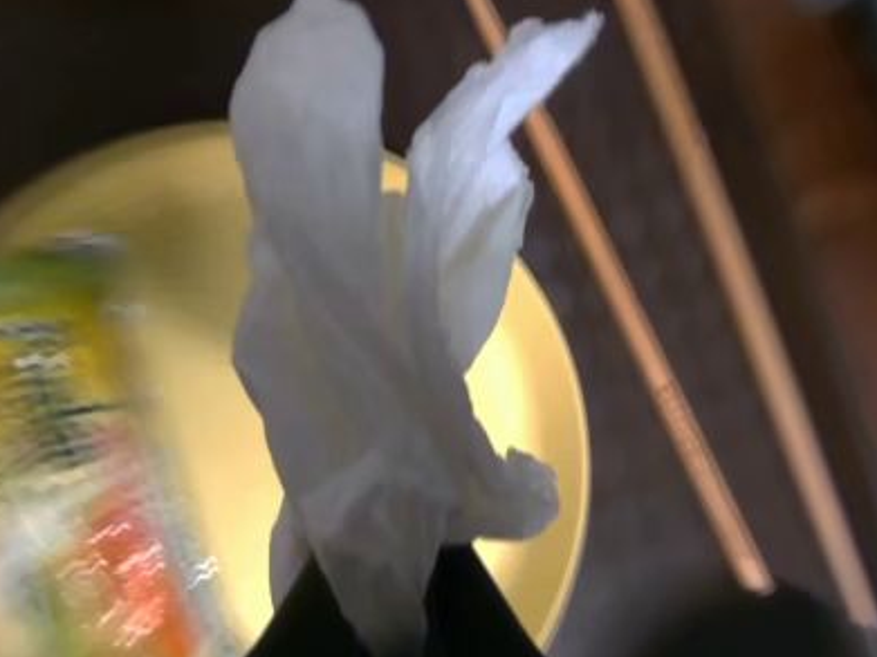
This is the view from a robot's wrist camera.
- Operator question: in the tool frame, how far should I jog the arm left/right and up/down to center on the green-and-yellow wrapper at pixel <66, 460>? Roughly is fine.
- It's 8 cm to the left and 5 cm down in the gripper's frame.
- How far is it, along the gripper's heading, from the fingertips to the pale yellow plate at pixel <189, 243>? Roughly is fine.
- 12 cm ahead.
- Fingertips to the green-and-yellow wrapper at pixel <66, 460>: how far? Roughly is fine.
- About 12 cm.
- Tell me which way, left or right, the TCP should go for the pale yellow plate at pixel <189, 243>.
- That's left.
